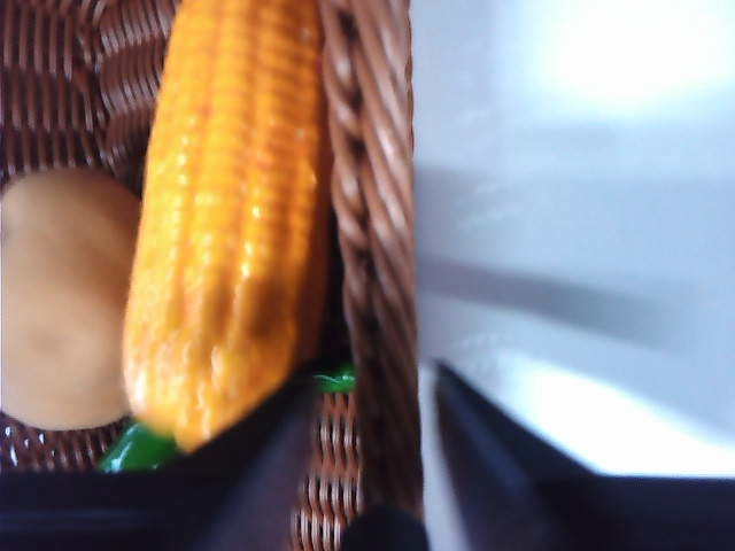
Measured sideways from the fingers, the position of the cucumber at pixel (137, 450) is 74 mm left.
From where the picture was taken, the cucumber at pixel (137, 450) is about 158 mm away.
